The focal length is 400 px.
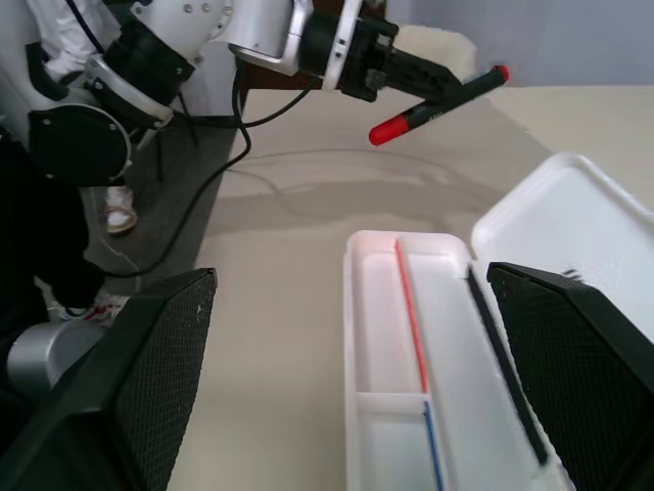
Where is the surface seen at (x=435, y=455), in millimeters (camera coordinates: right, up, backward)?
(54, -100, -188)

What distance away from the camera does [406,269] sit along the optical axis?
0.953ft

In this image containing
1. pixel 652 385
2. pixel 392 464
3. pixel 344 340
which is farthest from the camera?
pixel 344 340

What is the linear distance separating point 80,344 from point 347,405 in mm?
273

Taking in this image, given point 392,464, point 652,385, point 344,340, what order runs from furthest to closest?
point 344,340, point 392,464, point 652,385

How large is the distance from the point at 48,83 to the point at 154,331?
282 mm

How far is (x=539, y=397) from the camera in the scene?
79 mm

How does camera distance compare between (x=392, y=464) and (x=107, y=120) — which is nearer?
(x=392, y=464)

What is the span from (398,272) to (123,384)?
255 mm

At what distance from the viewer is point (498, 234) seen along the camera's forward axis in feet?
0.92

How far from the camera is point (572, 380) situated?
0.07m

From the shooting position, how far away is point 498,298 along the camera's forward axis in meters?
0.10

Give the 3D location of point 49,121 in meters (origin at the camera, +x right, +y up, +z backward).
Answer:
(-0.184, 0.083, -0.268)

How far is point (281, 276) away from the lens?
11.61 inches

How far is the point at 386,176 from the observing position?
0.41 metres

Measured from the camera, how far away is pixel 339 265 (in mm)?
305

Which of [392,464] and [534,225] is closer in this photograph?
[392,464]

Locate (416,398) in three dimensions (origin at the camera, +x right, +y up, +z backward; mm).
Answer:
(50, -82, -213)

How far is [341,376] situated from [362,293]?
2.73 inches

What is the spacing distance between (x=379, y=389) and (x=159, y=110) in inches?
9.78

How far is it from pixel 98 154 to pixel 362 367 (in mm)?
233

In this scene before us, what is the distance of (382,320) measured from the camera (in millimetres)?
262

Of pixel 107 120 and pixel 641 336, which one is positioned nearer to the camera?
pixel 641 336
